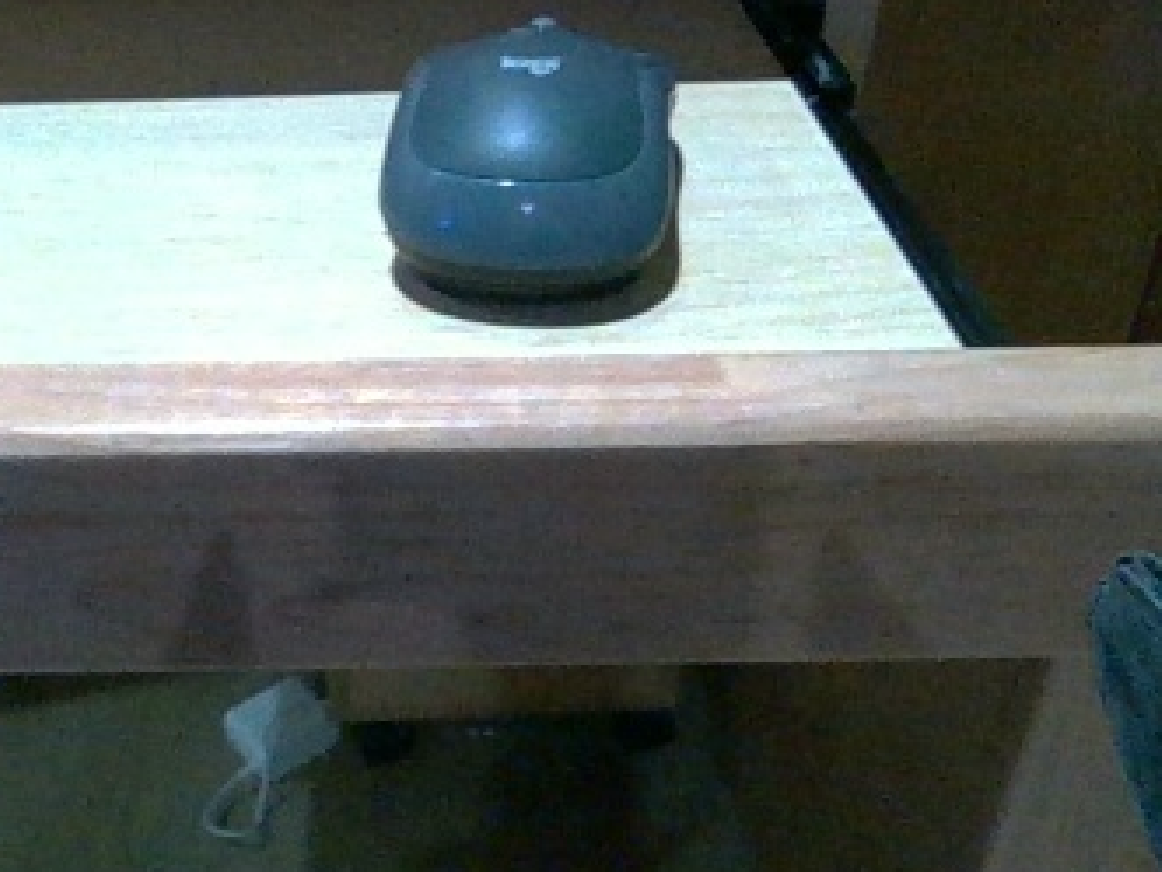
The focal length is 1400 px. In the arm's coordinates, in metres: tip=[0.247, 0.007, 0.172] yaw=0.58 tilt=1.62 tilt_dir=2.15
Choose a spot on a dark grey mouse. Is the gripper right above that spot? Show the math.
Dark grey mouse: pixel (530, 162)
Going straight down, the gripper lands: below the picture
Error right in the picture: about 0.014 m
Error up in the picture: about 0.156 m
Picture right, in the arm's axes = (cos(yaw), sin(yaw)) = (cos(0.58), sin(0.58)) = (0.836, 0.548)
Picture up, in the arm's axes = (-sin(yaw), cos(yaw)) = (-0.548, 0.836)
Move = error right * picture right + error up * picture up = 0.014 * (0.836, 0.548) + 0.156 * (-0.548, 0.836) = (-0.074, 0.138) m
Target = tip + move = (0.247, 0.007) + (-0.074, 0.138) = (0.173, 0.145) m
Length of the move = sqrt((-0.074)^2 + 0.138^2) = 0.157 m
Lined up (within 0.02 m)? 0.157 >= 0.02, so no
